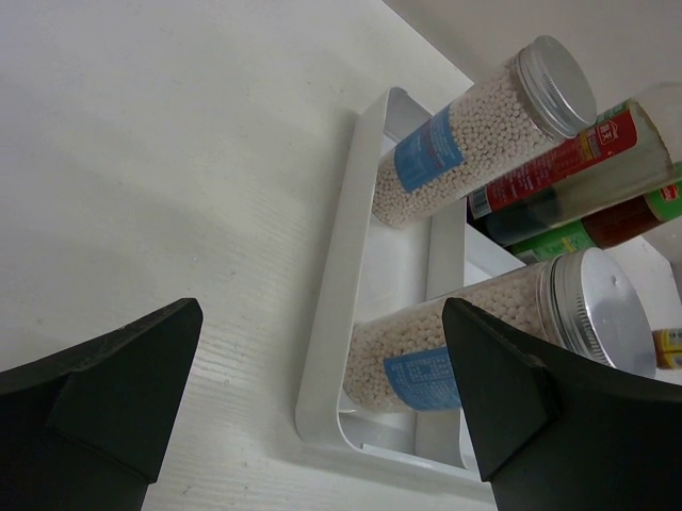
estimated depth of the spot at pixel (542, 479) (centimeters):
7.7
3D dist the spot at pixel (342, 181) to the spot at pixel (67, 443) (centimeters):
26.4
proximity winner the spot at pixel (655, 192) vs the spot at pixel (426, 308):
spot at pixel (426, 308)
camera range to the spot at pixel (67, 443) (centimeters):
8.0
